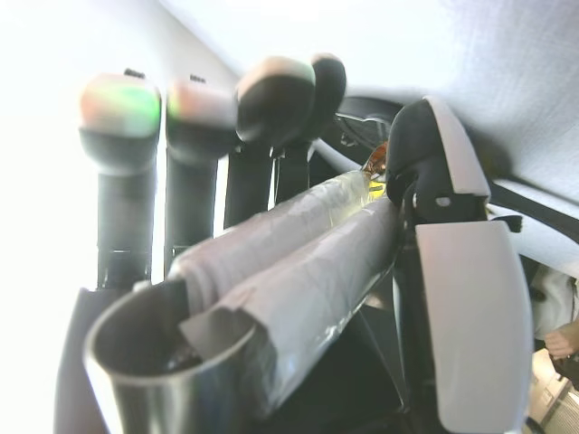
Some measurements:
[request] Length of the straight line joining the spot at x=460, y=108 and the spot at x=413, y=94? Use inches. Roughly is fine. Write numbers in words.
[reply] One inch.
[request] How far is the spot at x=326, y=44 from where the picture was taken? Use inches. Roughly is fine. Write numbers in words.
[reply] Seven inches.
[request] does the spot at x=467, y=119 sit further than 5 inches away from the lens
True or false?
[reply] True.
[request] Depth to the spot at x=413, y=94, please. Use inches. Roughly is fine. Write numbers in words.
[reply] Seven inches.
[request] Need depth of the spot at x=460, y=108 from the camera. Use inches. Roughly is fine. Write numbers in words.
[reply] Six inches.
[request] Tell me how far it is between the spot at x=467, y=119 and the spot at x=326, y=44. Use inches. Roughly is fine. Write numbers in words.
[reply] Four inches.
